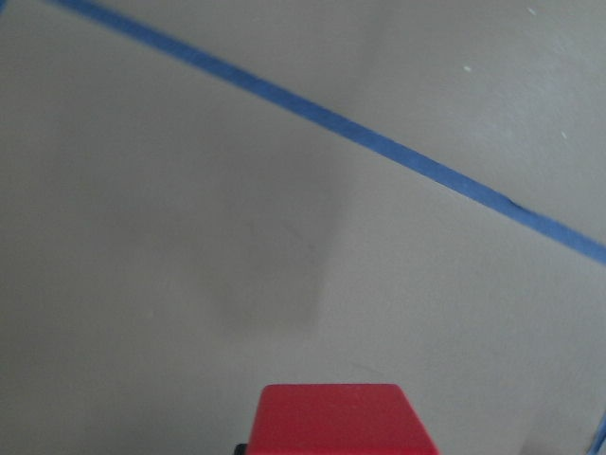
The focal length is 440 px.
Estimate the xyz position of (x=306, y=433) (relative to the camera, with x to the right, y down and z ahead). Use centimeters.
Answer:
(0.1, 5.6, 12.1)

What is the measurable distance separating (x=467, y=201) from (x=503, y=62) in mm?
82

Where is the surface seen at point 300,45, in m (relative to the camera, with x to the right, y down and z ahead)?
(-0.002, -0.101, 0.241)

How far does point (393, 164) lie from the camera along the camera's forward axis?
245 millimetres

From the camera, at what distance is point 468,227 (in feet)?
0.81

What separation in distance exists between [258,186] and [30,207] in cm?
11.9

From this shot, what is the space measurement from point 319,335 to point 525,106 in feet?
0.57

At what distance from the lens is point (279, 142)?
240mm

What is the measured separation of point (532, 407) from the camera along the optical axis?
25.1cm

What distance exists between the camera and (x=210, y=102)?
9.35 inches

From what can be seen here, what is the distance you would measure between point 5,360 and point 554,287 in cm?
30.3

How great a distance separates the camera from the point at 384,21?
0.24 m

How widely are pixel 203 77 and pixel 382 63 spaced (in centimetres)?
9.8

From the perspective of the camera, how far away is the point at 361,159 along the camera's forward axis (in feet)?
0.80

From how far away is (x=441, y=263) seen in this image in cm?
24.7

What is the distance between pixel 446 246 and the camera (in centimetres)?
24.7

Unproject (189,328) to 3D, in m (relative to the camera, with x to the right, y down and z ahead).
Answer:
(-0.061, 0.053, 0.237)

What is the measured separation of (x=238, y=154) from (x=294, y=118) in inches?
1.46
